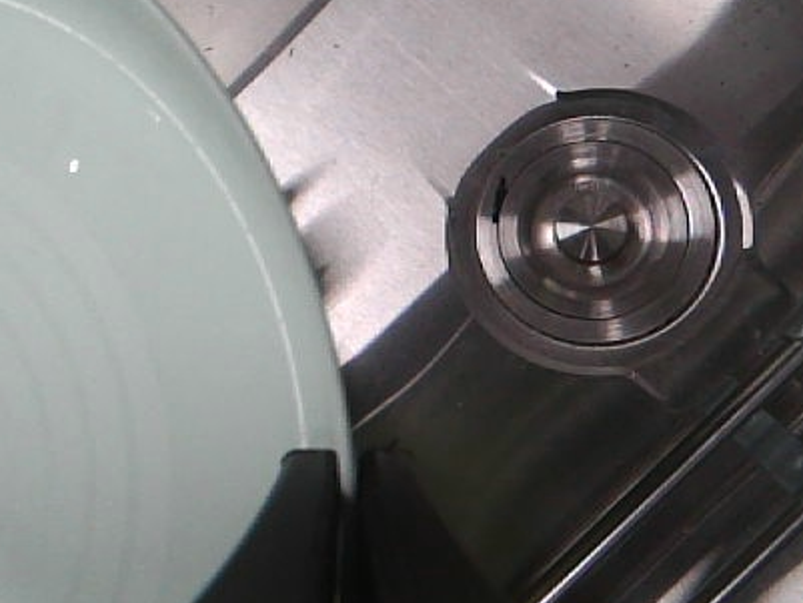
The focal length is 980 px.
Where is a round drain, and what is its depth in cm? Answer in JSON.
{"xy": [595, 227], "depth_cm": 46.8}
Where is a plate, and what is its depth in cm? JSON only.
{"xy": [25, 361], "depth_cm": 15.3}
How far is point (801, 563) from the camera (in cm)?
37.6
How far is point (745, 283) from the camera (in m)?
0.452
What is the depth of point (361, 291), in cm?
47.9
